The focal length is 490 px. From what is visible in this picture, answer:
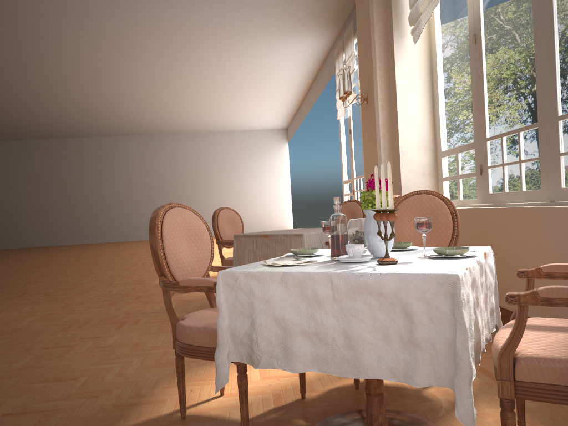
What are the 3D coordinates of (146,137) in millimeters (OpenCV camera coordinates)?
(-5229, -3100, 18660)

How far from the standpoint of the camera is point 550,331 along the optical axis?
61.7 inches

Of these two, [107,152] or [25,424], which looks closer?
[25,424]

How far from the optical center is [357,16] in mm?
5227

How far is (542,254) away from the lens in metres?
2.81

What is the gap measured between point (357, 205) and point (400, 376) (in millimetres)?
3654

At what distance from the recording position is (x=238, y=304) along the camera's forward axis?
5.28 ft

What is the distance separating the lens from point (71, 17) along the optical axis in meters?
7.55

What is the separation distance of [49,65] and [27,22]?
2237mm

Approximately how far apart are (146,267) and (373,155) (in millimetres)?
5104

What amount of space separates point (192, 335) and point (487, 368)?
155cm

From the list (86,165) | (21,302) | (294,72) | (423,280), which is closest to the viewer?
(423,280)

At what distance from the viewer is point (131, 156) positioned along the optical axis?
18621mm

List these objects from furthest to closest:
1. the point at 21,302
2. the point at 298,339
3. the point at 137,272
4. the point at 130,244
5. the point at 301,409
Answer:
the point at 130,244, the point at 137,272, the point at 21,302, the point at 301,409, the point at 298,339

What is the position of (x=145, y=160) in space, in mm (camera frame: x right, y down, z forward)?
(-5275, -2217, 18674)

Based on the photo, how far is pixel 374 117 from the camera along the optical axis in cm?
480

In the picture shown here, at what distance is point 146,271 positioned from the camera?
312 inches

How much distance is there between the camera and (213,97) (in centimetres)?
1334

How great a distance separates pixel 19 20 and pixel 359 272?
320 inches

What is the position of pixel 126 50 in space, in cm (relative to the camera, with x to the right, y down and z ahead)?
(-295, -314, 919)

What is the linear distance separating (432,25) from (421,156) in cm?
120

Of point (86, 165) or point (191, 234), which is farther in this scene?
point (86, 165)

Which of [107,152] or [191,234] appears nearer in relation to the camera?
[191,234]
